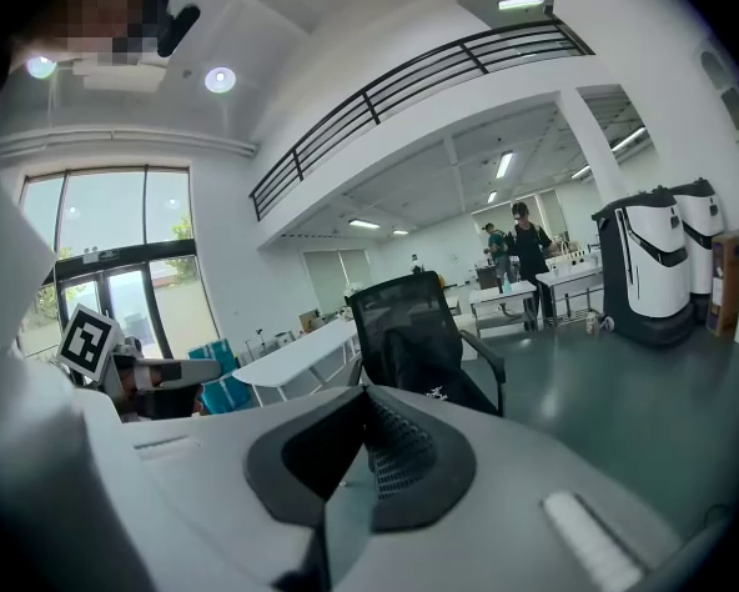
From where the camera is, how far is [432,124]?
155.4 centimetres

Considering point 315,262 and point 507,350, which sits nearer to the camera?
point 507,350

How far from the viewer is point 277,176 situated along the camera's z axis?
9.927 ft

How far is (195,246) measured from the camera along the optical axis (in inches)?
106.29

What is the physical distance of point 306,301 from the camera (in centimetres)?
447.2

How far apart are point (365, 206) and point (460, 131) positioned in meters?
2.14

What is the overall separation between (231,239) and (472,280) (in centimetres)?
624.6

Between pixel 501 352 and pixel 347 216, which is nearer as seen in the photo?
pixel 501 352

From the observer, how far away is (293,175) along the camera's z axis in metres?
2.88

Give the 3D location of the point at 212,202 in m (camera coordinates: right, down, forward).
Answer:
(-3.054, -1.818, 2.831)

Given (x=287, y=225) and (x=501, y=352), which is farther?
(x=287, y=225)

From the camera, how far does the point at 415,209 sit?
4.79 metres

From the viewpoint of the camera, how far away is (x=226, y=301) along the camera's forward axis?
2.97 metres

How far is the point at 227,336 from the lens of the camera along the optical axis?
9.446ft

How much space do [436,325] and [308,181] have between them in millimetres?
2729

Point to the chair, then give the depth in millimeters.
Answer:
(403, 302), 946 millimeters

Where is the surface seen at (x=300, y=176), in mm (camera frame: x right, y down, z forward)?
(-1146, -1981, 2728)

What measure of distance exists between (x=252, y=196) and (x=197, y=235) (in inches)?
58.52
